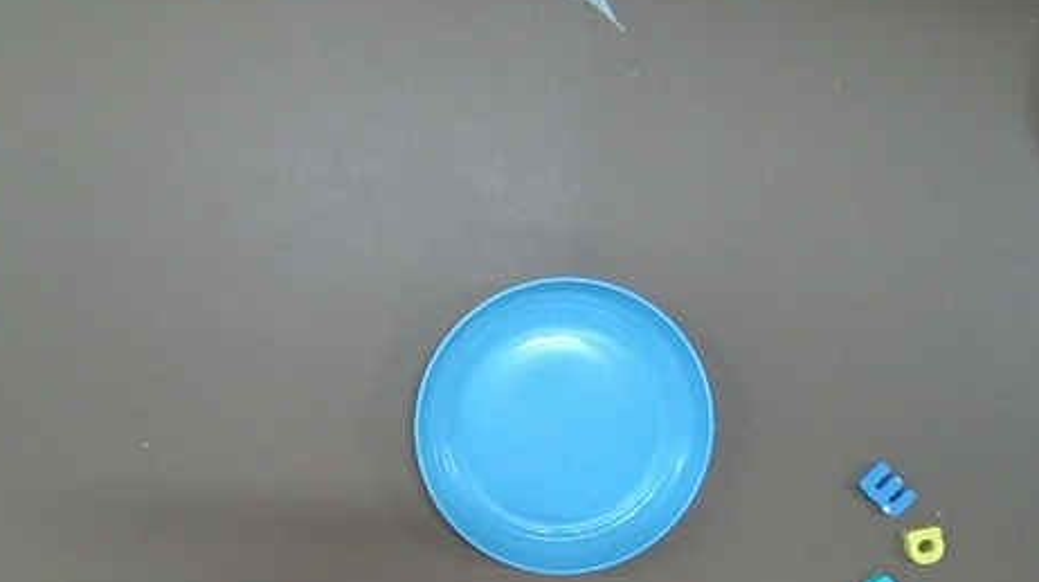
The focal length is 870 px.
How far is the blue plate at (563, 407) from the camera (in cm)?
57.7
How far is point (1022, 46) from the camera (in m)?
0.585
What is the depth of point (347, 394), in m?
0.598
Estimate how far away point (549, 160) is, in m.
0.589
